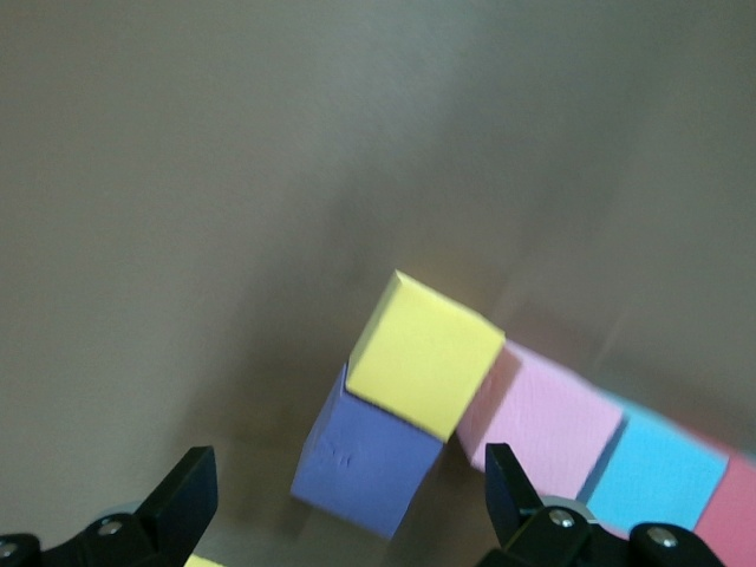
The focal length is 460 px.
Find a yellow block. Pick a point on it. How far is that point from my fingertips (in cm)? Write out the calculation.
Where the fingertips would meet: pixel (350, 451), depth: about 16.4 cm
Yellow block: pixel (425, 352), depth: about 22.9 cm
Ahead = object depth - fingertip depth = 22.9 - 16.4 = 6.5 cm
Right of the fingertips: about 3.3 cm
Down from the fingertips: about -2.6 cm
Total distance = sqrt(ahead^2 + right^2 + down^2) = sqrt(6.5^2 + 3.3^2 + (-2.6)^2) = 7.7 cm
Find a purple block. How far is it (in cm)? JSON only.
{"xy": [360, 454], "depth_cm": 23.6}
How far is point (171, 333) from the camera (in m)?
0.285
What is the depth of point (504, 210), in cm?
28.1
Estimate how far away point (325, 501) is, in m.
0.241
